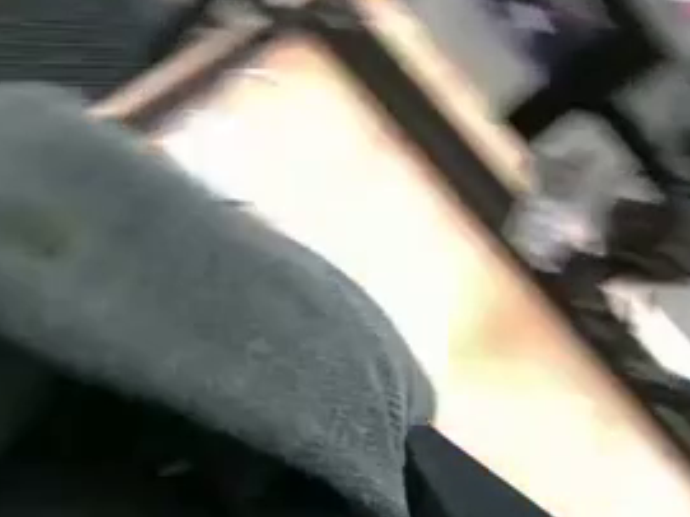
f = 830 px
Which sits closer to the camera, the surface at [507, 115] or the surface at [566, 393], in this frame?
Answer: the surface at [566, 393]
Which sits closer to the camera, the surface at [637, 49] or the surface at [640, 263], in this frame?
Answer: the surface at [640, 263]
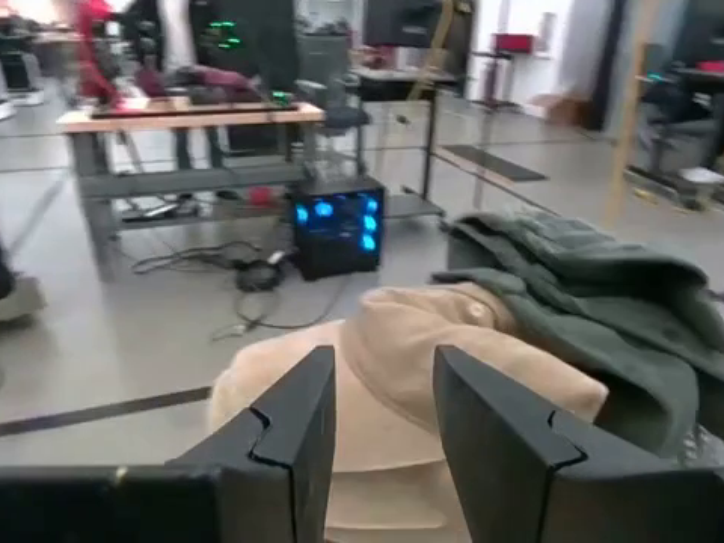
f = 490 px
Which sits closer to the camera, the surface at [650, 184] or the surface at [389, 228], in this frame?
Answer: the surface at [389, 228]
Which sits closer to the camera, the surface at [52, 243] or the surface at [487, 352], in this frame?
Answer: the surface at [487, 352]
